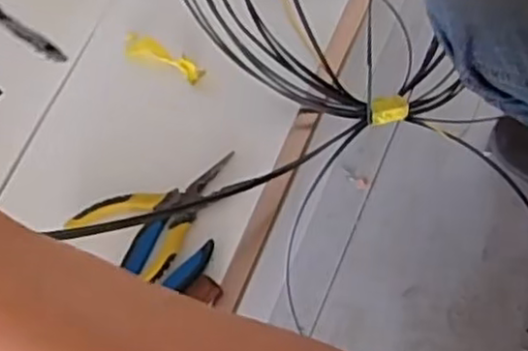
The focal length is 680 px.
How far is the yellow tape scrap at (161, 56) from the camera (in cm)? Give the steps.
Endpoints: (126, 40), (203, 75)
Real size ≈ 7.9 cm
Size in the image = √((203 − 126)² + (75 − 40)²) = 85 px
Distance from the camera = focal length × real size ÷ size in the image = 680 × 7.9 ÷ 85 = 63.2 cm
